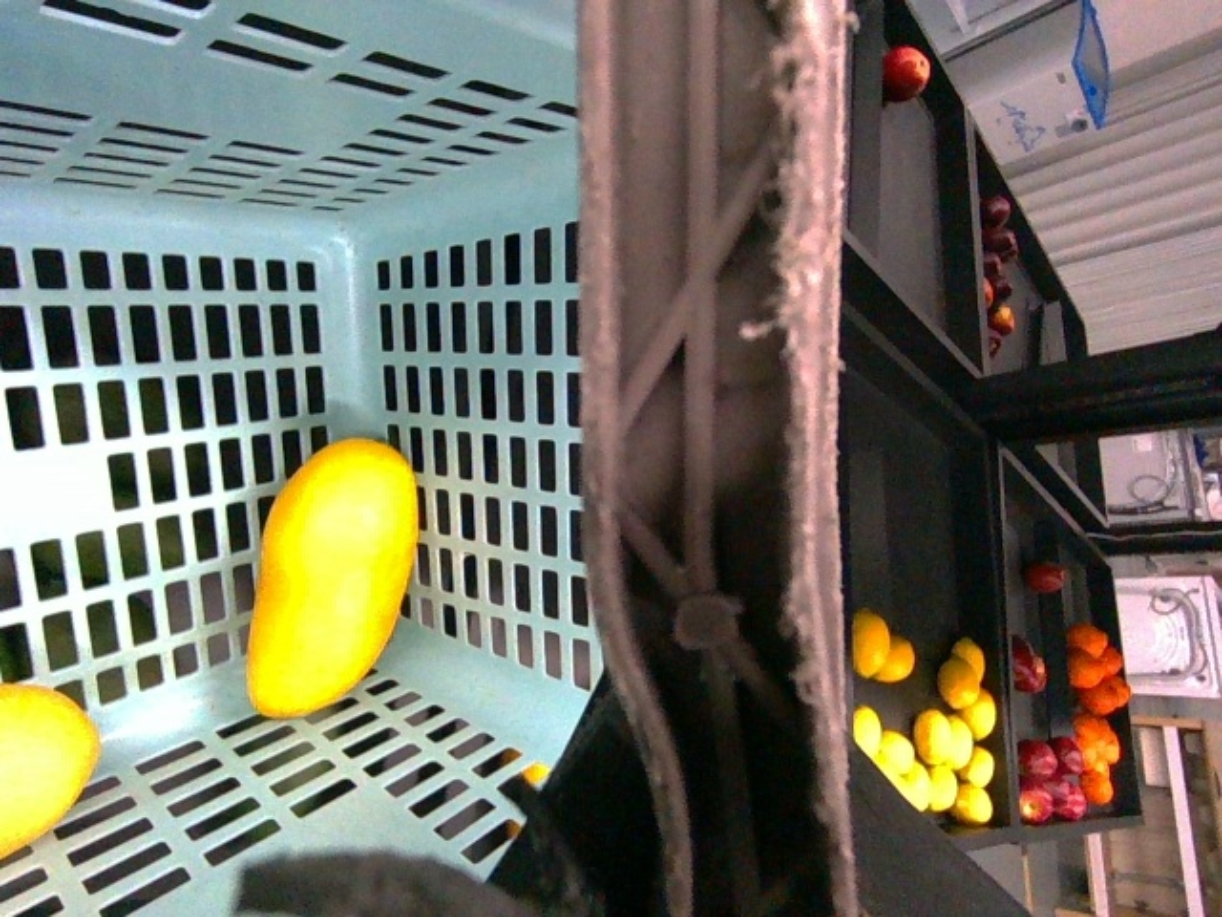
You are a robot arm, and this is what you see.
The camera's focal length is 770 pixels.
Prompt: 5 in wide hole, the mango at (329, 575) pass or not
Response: Yes.

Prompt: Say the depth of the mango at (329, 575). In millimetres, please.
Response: 298 mm.

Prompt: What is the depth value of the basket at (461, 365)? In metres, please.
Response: 0.314 m.

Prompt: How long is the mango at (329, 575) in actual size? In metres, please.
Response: 0.112 m.

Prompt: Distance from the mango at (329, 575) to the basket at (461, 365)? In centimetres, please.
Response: 9.9 cm.

